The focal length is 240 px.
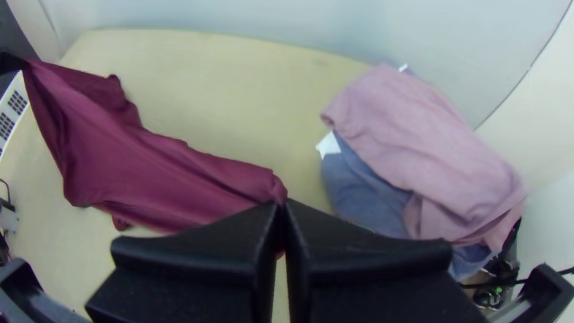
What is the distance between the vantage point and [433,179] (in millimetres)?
225

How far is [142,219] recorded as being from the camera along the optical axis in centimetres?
30.5

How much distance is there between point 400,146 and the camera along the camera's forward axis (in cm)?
26.4

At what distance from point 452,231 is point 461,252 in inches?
1.78

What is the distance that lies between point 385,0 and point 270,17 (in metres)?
0.28

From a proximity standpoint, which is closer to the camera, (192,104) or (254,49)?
(192,104)

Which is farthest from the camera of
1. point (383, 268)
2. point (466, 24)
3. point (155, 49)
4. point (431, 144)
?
point (155, 49)

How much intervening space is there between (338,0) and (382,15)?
0.350ft

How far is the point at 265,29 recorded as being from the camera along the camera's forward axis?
1.804 feet

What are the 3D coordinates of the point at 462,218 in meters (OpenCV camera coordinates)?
(0.179, 0.062, 0.195)

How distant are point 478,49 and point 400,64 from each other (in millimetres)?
232

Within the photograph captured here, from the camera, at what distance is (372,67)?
501 millimetres

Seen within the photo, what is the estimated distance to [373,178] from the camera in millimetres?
291

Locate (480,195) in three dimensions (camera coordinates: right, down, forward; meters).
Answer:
(0.206, 0.042, 0.195)

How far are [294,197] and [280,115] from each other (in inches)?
6.07

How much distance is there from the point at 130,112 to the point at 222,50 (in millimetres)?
253

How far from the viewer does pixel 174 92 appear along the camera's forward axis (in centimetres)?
44.9

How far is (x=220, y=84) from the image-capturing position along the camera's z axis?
0.46 metres

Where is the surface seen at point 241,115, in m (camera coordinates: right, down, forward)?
(-0.083, -0.083, 0.429)

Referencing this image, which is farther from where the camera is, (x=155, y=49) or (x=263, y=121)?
(x=155, y=49)

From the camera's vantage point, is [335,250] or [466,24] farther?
[466,24]

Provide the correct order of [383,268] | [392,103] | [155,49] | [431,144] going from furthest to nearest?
[155,49] → [392,103] → [431,144] → [383,268]

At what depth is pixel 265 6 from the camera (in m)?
0.49
